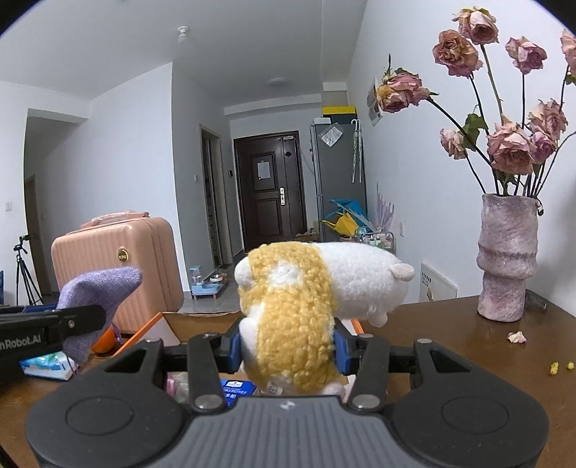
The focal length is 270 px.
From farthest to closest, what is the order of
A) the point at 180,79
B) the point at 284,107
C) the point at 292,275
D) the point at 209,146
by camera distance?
the point at 284,107 → the point at 209,146 → the point at 180,79 → the point at 292,275

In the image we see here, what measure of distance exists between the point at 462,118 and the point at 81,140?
3.875 metres

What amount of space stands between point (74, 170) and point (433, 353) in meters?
3.953

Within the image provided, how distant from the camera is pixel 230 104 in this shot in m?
3.936

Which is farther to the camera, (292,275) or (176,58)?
(176,58)

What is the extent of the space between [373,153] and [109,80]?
309.2 cm

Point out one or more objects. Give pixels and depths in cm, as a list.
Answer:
- plush toy (306, 299): 12.7 cm
- brown wooden table (468, 346): 34.7 cm

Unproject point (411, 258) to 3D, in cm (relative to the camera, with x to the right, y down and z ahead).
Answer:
(76.0, -1.1, 154.0)

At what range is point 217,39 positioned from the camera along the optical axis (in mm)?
1911

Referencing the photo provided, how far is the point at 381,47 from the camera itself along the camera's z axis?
1.341m

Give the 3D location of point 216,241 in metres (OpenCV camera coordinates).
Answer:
(-1.027, -0.266, 3.718)

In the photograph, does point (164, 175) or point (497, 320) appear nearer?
point (497, 320)

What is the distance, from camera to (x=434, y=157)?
1.058 meters

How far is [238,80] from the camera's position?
119.55 inches

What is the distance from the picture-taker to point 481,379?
55 mm

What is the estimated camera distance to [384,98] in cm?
27.7

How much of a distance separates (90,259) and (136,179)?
2582 millimetres

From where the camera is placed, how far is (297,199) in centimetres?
462.8
